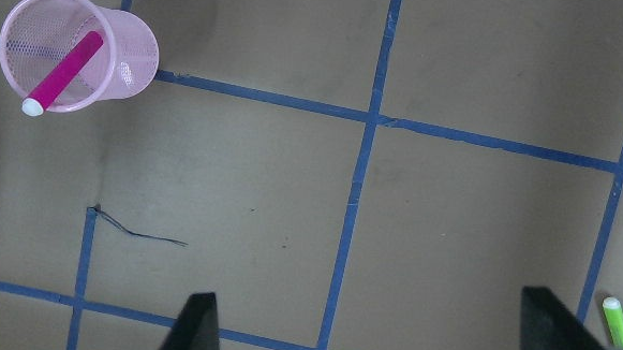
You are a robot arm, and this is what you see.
how far left right up down to get on the pink pen at (59,78)
Round it.
Move 21cm left and 7cm up to align with the pink pen at (59,78).
How far does the hand need to go straight ahead to be even with the pink pen at (59,78)? Round it.
21cm more.
